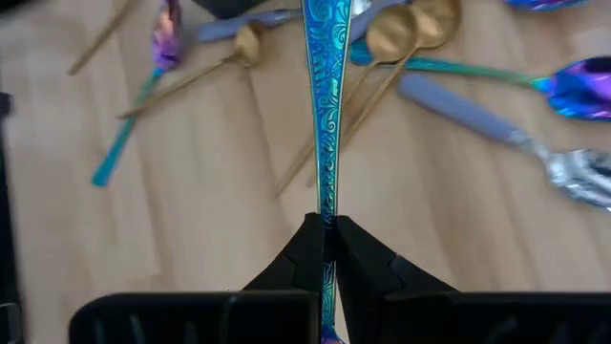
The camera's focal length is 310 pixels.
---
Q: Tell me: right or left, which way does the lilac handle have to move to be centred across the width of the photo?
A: left
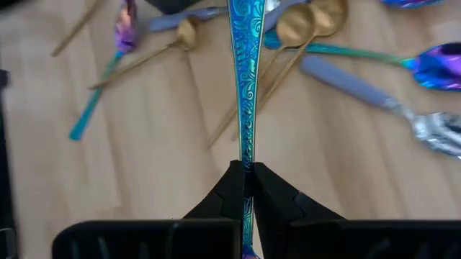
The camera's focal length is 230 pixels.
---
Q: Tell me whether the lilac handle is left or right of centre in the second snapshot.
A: right
